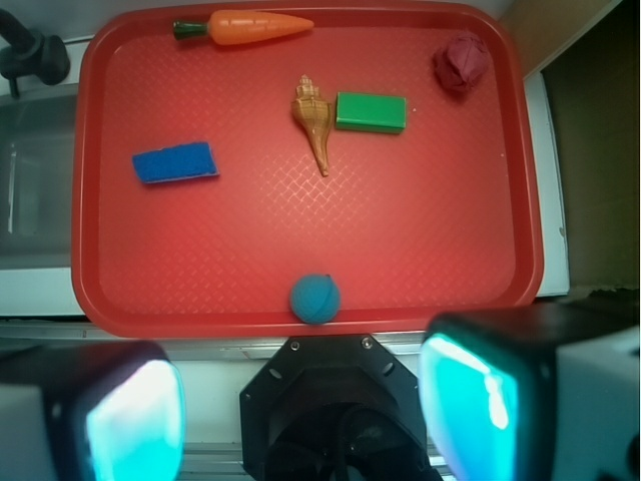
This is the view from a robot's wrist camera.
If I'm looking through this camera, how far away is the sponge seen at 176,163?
10.6 inches.
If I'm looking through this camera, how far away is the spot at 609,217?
10.0 inches.
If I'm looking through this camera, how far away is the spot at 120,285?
11.1 inches.
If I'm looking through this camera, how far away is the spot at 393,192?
11.4 inches.
